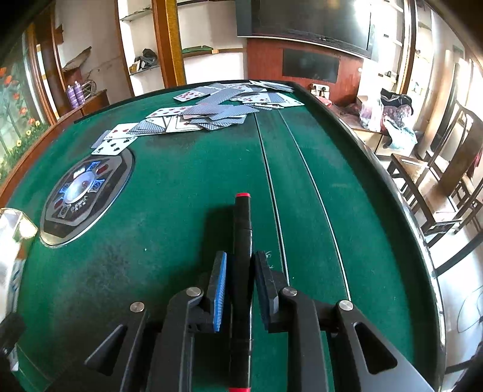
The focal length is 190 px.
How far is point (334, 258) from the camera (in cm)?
12.9
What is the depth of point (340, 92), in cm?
128.8
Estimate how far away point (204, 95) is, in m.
0.369
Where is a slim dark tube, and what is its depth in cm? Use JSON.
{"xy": [242, 275], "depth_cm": 11.0}
